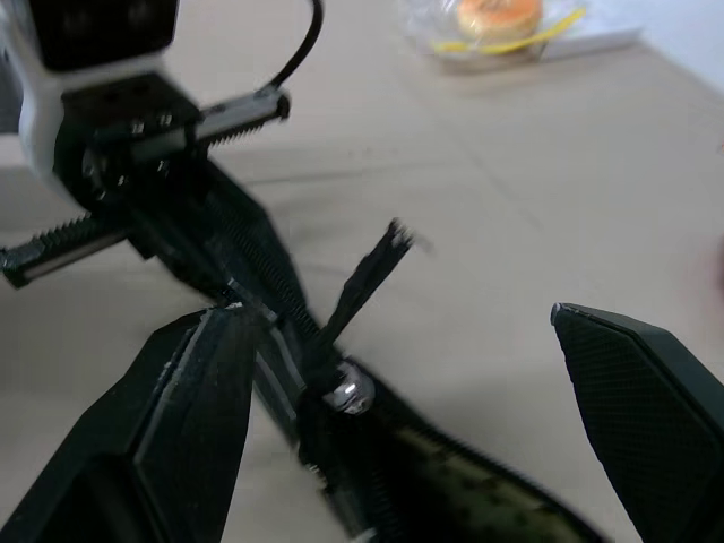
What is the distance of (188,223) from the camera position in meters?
0.16

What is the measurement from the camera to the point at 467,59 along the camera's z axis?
1.650 ft

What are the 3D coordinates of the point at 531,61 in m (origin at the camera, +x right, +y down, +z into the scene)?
(0.208, -0.250, 0.523)

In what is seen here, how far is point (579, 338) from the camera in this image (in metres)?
0.09

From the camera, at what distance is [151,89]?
160 mm

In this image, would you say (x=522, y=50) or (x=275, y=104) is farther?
(x=522, y=50)

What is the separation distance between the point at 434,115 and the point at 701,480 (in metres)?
0.41

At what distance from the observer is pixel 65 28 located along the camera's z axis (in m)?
0.13

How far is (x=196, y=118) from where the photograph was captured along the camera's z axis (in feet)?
0.53

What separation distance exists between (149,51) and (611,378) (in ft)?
0.56

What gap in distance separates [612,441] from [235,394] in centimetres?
6.9

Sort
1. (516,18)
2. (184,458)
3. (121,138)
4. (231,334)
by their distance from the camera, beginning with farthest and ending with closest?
(516,18), (121,138), (231,334), (184,458)

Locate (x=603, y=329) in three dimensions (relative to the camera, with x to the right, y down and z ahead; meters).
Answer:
(0.046, 0.011, 0.083)

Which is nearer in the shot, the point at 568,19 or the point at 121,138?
the point at 121,138

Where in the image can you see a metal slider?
(345, 394)

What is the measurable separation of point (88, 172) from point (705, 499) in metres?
0.18

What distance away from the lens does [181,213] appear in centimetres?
16.0

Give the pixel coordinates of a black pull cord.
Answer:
[370,277]

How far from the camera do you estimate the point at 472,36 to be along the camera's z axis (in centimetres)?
49.6
